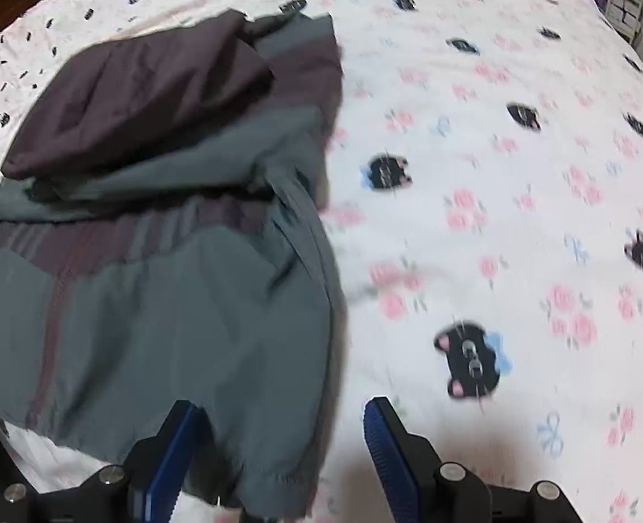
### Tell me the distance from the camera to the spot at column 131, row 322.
6 inches

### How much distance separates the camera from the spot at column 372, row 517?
4 inches

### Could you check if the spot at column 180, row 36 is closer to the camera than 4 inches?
no

